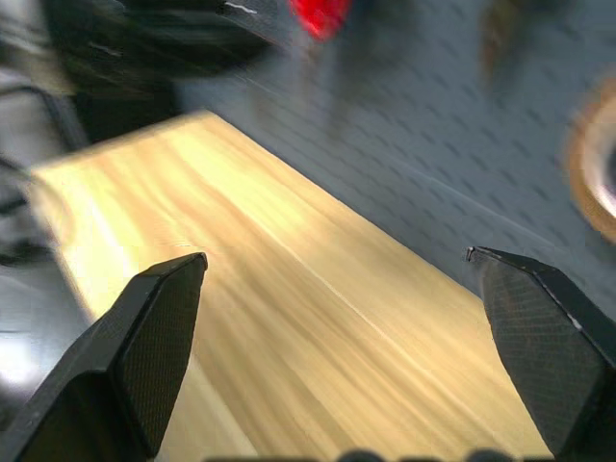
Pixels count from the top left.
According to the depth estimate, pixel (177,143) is 58 centimeters from the camera.
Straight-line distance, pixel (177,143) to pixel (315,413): 45 centimeters.
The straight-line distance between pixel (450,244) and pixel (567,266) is 10 centimeters.
